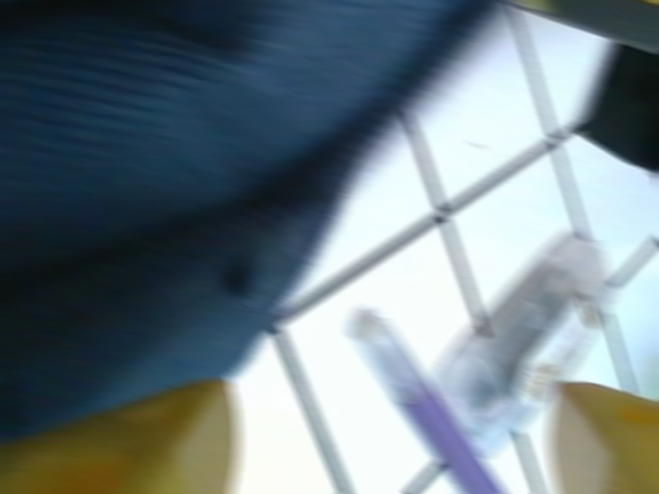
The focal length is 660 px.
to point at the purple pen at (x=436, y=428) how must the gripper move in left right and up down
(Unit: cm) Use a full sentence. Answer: Getting the TCP in line with the purple pen at (x=436, y=428) takes 2.2 cm right and 15.6 cm down.
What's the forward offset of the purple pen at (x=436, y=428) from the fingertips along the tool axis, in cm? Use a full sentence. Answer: Moving straight along its axis, the tool tip reaches the level of the purple pen at (x=436, y=428) after 13.9 cm.
